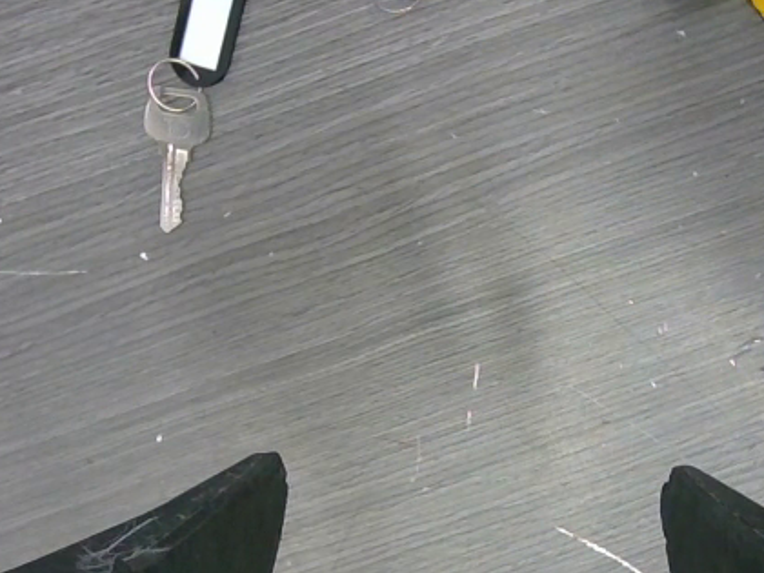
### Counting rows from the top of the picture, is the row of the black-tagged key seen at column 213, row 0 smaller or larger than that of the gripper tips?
smaller

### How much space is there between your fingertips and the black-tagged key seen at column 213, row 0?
214 mm

